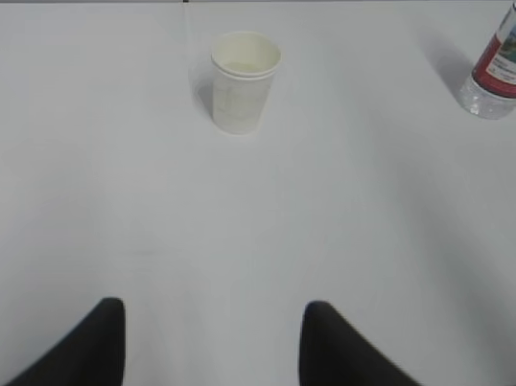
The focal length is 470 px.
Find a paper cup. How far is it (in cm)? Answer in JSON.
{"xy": [246, 57], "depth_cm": 48.8}
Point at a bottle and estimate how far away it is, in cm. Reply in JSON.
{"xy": [487, 96], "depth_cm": 52.4}
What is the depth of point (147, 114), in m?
0.514
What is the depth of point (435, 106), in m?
0.557
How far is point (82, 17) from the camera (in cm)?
63.1
